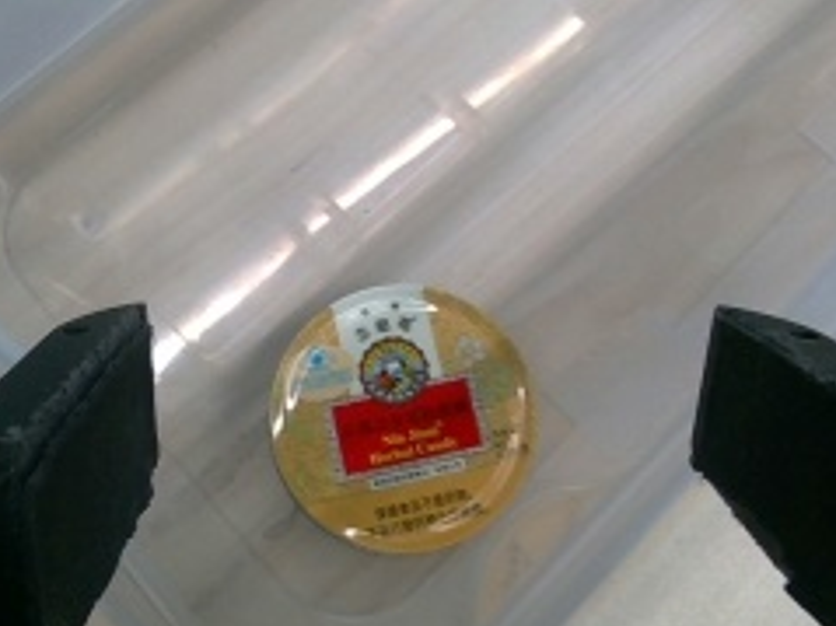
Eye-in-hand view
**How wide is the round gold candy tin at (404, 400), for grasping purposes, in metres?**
roughly 0.068 metres

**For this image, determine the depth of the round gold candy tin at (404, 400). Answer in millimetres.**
197 millimetres, roughly.

